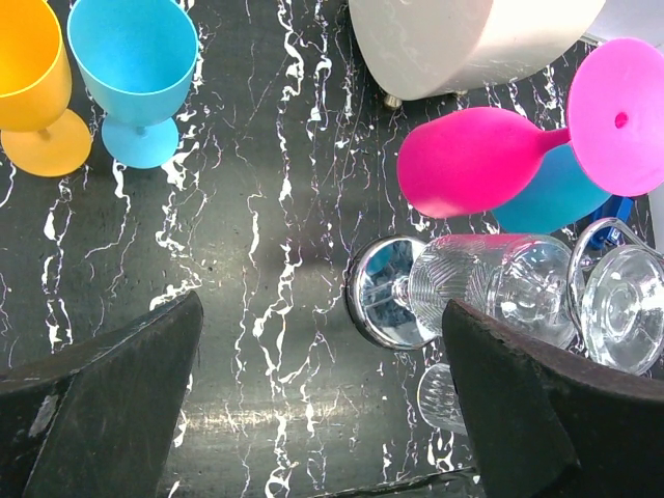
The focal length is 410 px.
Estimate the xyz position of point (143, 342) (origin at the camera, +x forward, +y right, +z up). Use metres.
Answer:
(0.103, -0.046, -0.023)

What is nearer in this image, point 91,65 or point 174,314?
point 174,314

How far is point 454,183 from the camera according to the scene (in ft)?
0.996

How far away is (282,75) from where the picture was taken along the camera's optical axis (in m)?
0.502

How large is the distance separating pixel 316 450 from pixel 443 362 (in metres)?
0.197

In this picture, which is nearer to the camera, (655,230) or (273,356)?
(273,356)

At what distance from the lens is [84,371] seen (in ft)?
0.259

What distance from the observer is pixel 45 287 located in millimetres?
374

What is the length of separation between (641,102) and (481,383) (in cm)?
18.5

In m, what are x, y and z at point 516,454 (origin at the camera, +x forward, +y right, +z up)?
(0.091, 0.043, -0.046)

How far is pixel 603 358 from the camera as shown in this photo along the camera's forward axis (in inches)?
6.33

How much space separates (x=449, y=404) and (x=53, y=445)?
0.506 metres

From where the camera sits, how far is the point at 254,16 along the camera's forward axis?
0.499 meters

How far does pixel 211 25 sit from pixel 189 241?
0.260 m

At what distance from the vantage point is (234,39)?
1.590 ft

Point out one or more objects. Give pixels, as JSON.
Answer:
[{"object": "wine glass rack", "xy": [384, 297]}]

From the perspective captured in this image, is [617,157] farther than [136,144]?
No

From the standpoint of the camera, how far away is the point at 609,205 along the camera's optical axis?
2.189 feet
